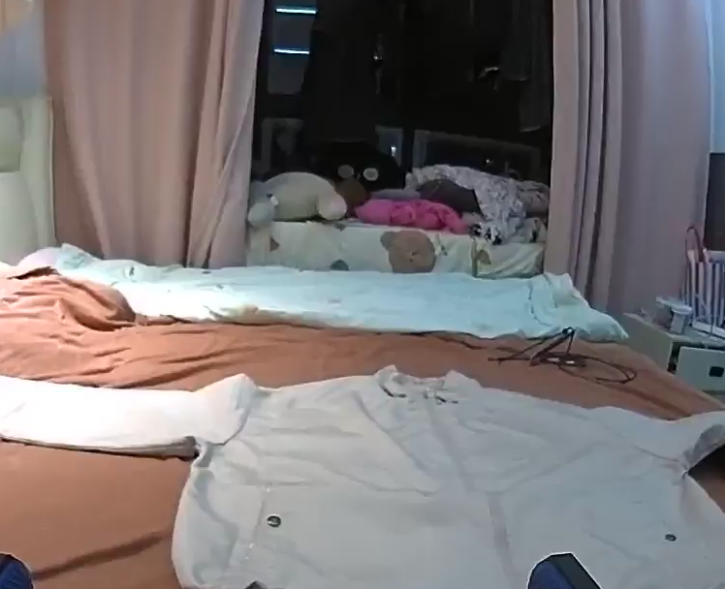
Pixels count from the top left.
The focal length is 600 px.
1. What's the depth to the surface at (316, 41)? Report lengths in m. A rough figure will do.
2.3 m.
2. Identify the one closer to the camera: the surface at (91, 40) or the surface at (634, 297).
The surface at (91, 40).
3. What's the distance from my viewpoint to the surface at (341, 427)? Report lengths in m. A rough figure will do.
0.8 m.
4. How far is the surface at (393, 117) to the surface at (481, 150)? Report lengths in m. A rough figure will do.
0.4 m.
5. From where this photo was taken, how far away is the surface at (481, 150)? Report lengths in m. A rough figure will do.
2.6 m.
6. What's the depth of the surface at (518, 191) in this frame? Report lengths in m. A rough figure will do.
2.4 m.
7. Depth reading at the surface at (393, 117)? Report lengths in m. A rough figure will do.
2.5 m.
